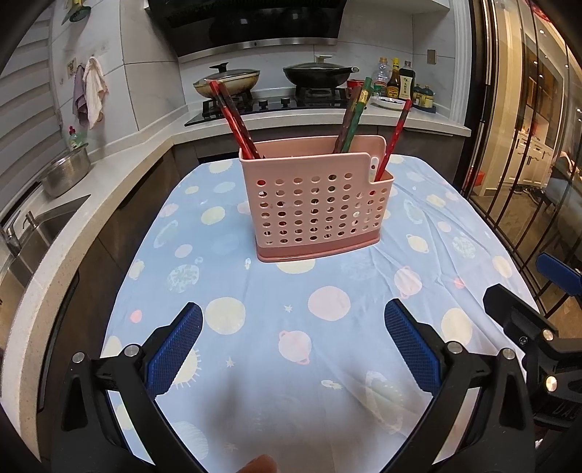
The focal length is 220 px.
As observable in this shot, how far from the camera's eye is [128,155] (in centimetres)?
59.4

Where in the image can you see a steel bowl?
[66, 175]

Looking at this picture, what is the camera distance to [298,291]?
0.870 ft

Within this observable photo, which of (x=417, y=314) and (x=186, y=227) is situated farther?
(x=186, y=227)

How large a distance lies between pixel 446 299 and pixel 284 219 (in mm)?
237

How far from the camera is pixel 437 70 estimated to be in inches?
30.50

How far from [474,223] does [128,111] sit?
1.120m

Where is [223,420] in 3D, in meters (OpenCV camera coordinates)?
(-0.065, 0.176, 0.153)

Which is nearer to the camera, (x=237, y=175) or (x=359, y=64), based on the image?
(x=237, y=175)

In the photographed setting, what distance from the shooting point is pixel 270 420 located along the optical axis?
156 mm

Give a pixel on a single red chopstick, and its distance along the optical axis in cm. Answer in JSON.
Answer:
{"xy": [394, 140], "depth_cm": 26.1}

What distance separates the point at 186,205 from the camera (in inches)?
16.36

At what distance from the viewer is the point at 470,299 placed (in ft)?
0.743

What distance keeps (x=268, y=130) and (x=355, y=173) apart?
611mm

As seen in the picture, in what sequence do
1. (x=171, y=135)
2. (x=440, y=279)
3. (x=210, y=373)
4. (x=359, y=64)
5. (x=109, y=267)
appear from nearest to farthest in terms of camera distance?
(x=210, y=373) < (x=440, y=279) < (x=109, y=267) < (x=171, y=135) < (x=359, y=64)

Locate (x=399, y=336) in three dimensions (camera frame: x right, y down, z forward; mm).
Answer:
(50, 47, 89)

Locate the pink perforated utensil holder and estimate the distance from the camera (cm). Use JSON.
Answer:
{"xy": [314, 207], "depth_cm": 25.3}

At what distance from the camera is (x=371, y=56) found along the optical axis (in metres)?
0.959

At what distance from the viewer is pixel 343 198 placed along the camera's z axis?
10.02 inches

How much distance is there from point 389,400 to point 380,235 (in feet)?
0.776
